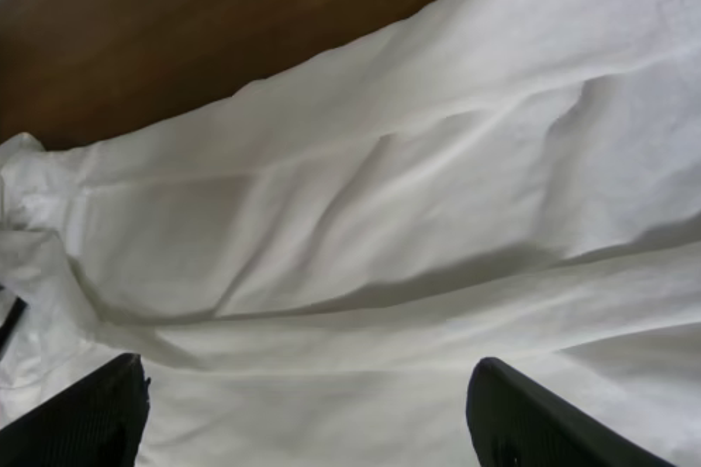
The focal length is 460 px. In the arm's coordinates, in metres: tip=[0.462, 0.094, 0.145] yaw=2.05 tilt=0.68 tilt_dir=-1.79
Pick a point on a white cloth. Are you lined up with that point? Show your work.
White cloth: at (466, 194)
Where the gripper would land if it went straight down: (472, 281)
Offset right in the image: about -0.003 m
Offset up in the image: about 0.042 m
Image right, in the arm's axes = (cos(yaw), sin(yaw)) = (cos(2.05), sin(2.05)) = (-0.461, 0.887)
Image up, in the arm's axes = (-sin(yaw), cos(yaw)) = (-0.887, -0.461)
Move = offset right * image right + offset up * image up = -0.003 * (-0.461, 0.887) + 0.042 * (-0.887, -0.461) = (-0.036, -0.022) m
Goal = tip + move = (0.462, 0.094) + (-0.036, -0.022) = (0.426, 0.072) m
Distance to move = sqrt((-0.036)^2 + (-0.022)^2) = 0.042 m
Lined up (within 0.02 m)? 0.042 >= 0.02, so no
